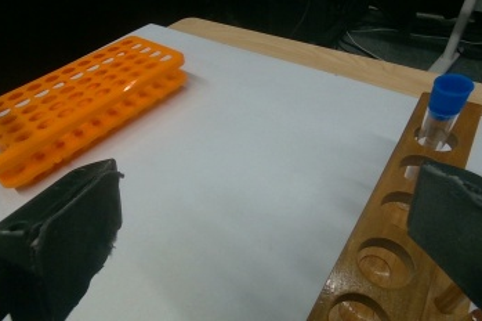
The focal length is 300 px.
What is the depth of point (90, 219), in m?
0.071
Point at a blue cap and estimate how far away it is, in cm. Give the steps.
Pixel: (453, 86)
Endpoints: (444, 119), (456, 75)
Apparent size = sqrt((456 - 444)^2 + (119 - 75)^2) = 46 px
Actual size: about 2.2 cm
Depth = focal length * actual size / apparent size = 300 * 2.2 / 46 = 14.3 cm
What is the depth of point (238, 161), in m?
0.299
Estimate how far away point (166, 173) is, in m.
0.299
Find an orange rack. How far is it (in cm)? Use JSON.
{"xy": [57, 114], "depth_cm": 31.1}
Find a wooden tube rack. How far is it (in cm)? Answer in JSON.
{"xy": [387, 281], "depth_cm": 12.6}
